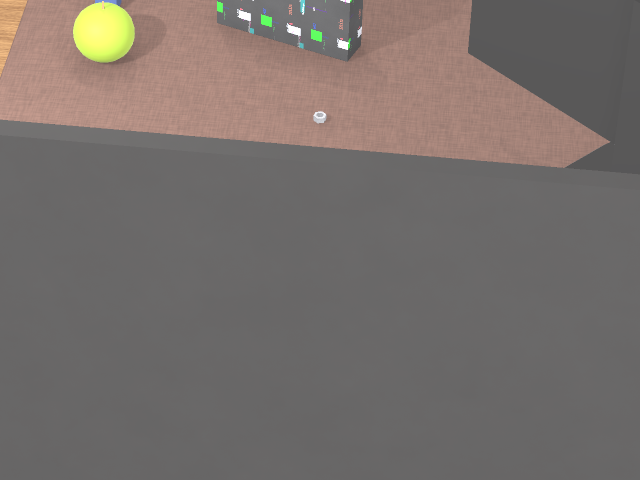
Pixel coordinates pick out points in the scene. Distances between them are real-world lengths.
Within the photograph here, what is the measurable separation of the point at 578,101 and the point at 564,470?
613 millimetres

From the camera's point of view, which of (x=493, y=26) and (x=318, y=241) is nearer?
(x=318, y=241)

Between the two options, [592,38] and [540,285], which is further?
[592,38]

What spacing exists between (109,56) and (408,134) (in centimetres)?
35.6

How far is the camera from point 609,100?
2480 mm

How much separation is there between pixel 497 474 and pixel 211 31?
0.92 metres

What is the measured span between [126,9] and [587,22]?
620mm

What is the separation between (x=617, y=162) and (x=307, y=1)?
44.7cm

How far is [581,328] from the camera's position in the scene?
1913 millimetres

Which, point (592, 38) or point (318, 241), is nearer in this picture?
point (318, 241)

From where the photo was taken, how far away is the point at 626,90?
241.3cm

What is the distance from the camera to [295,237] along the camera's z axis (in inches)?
74.15

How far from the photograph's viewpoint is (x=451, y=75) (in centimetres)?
272.2

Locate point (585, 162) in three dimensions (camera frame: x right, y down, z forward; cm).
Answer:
(29.1, -8.5, 258.5)

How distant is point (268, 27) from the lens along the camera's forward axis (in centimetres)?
275.8

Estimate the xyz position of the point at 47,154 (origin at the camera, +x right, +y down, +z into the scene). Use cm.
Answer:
(-21.4, -6.7, 185.6)

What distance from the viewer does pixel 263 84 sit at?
2.70 meters

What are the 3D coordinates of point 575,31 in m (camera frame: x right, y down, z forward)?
(0.268, -0.219, 2.475)

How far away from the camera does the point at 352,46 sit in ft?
8.97

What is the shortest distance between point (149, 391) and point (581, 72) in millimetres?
714

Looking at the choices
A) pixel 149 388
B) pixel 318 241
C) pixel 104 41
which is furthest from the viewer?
pixel 104 41

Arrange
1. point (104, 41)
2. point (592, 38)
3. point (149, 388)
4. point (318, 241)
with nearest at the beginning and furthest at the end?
point (318, 241)
point (149, 388)
point (592, 38)
point (104, 41)

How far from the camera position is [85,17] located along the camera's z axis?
2686 millimetres
